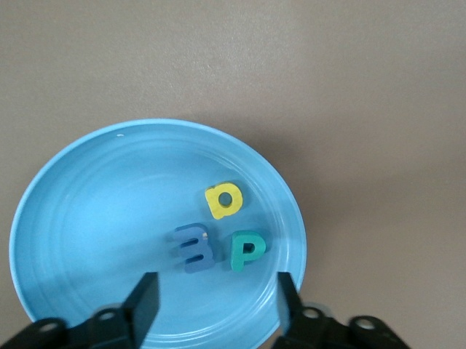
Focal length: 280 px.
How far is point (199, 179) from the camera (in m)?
0.20
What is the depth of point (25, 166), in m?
0.19
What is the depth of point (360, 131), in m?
0.21
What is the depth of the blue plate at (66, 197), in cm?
17.9
